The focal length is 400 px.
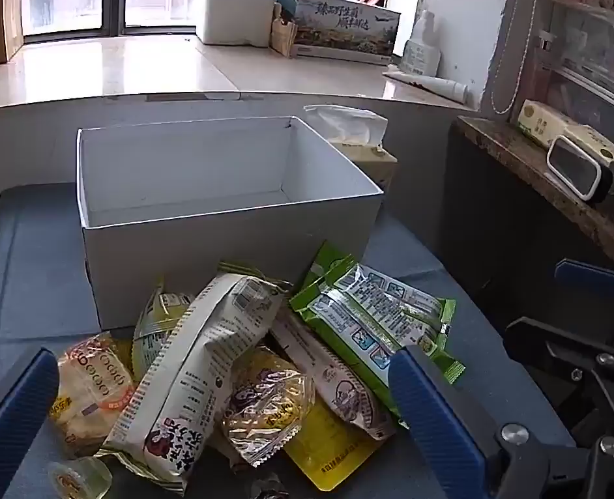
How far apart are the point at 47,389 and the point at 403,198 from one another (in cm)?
84.0

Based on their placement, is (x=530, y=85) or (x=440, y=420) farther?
(x=530, y=85)

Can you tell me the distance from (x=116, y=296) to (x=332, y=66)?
28.83 inches

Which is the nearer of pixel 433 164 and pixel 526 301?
pixel 433 164

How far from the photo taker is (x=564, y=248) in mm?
1158

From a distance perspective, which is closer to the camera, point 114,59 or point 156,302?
point 156,302

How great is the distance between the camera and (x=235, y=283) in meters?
0.295

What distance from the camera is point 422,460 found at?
30.7 cm

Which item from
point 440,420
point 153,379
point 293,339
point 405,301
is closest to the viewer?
point 440,420

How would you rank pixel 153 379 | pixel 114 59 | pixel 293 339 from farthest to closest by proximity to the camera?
pixel 114 59
pixel 293 339
pixel 153 379

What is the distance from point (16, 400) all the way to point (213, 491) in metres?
0.231

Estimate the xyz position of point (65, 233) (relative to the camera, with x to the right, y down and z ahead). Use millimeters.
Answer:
(-293, -18, 426)

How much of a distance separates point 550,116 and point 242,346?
2.617 feet

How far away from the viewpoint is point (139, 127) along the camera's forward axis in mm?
433

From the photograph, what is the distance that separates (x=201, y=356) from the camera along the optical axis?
25.1 centimetres

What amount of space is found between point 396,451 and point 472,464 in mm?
273

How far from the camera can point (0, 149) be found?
435mm

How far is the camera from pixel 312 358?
1.079 ft

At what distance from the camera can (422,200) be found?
0.896m

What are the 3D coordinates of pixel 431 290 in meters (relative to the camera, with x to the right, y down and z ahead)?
(0.159, 0.051, 0.490)

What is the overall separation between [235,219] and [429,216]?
72.0cm

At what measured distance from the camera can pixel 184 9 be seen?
3.026 ft

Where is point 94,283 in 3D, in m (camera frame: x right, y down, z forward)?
(-0.176, 0.030, 0.300)
